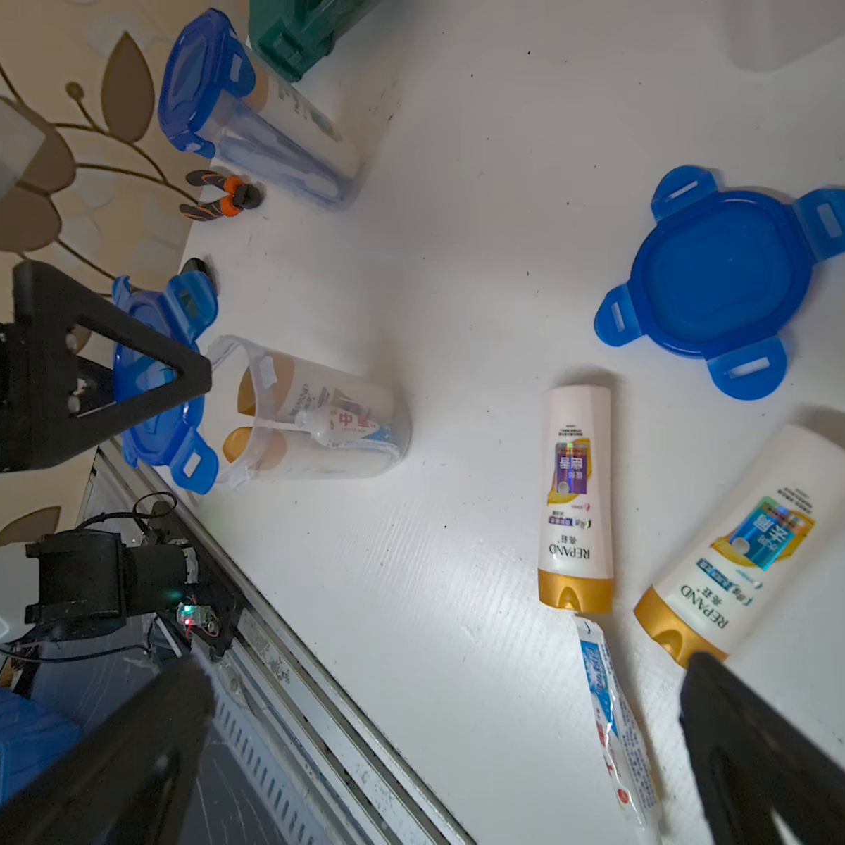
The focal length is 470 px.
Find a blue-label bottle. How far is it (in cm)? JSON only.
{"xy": [763, 540], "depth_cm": 21.1}
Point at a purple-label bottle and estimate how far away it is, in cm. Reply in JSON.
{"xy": [574, 496], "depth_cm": 26.3}
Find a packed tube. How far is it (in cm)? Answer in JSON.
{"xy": [341, 426], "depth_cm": 31.0}
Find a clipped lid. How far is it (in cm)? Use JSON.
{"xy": [198, 79], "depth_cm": 32.9}
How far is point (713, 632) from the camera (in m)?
0.221
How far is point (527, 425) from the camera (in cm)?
31.0
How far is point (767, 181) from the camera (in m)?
0.251
